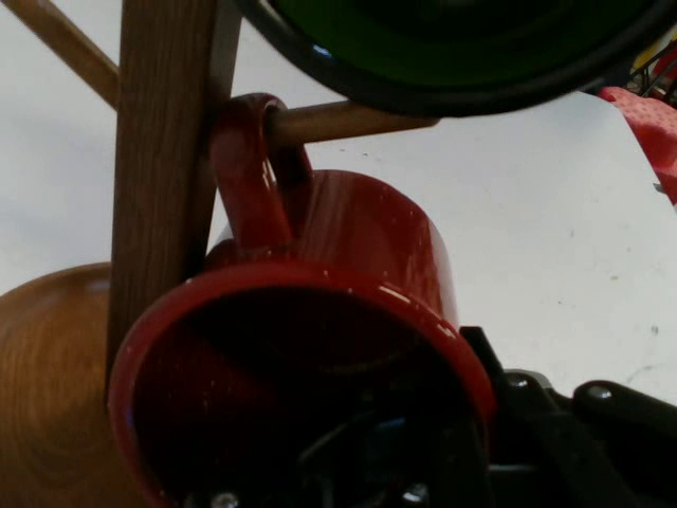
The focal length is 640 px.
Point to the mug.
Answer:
[317, 360]

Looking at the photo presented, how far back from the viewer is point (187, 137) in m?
0.166

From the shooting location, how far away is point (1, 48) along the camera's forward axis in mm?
474

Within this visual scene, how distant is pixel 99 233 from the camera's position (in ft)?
1.132

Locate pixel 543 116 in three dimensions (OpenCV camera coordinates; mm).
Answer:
(203, -136, 641)

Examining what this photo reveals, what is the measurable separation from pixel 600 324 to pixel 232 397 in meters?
0.283

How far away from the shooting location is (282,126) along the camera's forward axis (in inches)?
6.42

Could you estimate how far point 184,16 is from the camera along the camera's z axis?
0.149m

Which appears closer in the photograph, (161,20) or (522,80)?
(522,80)

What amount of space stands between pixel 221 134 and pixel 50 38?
0.184 feet

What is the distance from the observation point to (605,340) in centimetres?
38.4

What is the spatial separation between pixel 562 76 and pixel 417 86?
0.080 ft

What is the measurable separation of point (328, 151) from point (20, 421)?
0.303m

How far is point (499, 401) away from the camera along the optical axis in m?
0.134

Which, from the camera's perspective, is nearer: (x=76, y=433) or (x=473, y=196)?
(x=76, y=433)

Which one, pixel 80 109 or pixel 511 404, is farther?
pixel 80 109

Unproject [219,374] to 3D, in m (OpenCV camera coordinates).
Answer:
(-0.035, 0.035, 0.187)

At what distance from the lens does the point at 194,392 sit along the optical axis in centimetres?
17.7
